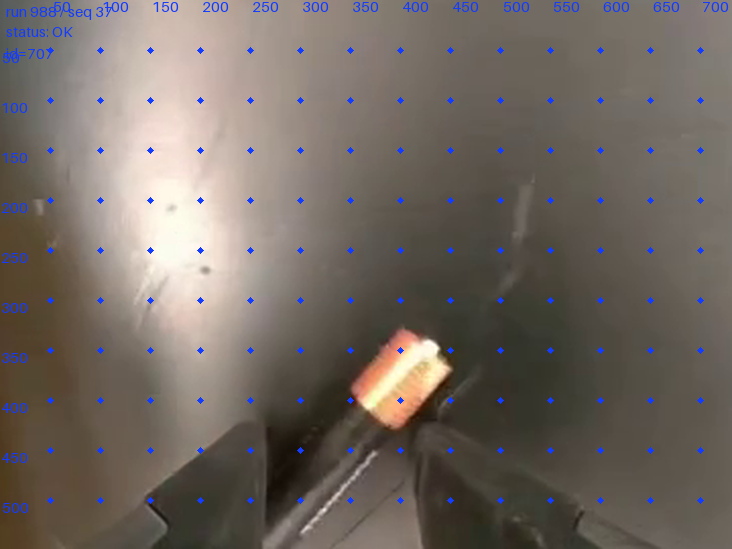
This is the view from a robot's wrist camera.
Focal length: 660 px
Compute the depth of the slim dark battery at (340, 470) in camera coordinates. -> 116 mm
